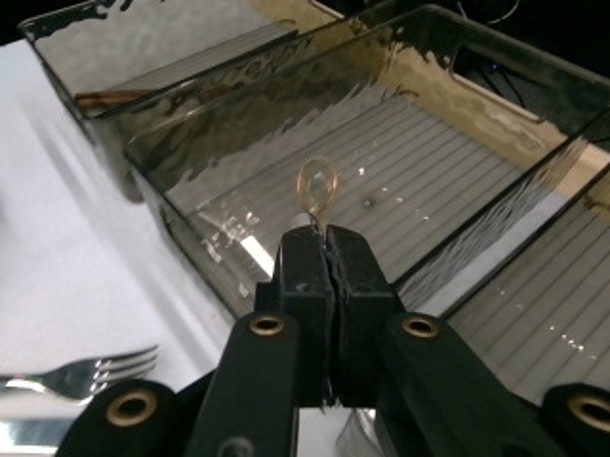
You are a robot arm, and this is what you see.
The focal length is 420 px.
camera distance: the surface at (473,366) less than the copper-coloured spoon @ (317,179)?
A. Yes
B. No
A. Yes

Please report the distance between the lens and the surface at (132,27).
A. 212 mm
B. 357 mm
B. 357 mm

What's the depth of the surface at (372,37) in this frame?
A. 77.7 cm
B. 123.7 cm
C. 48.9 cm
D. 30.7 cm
D. 30.7 cm

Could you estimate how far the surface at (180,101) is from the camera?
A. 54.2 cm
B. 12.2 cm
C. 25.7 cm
C. 25.7 cm

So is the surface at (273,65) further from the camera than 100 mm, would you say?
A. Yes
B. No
A. Yes

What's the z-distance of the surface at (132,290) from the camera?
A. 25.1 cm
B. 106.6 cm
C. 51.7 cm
A. 25.1 cm

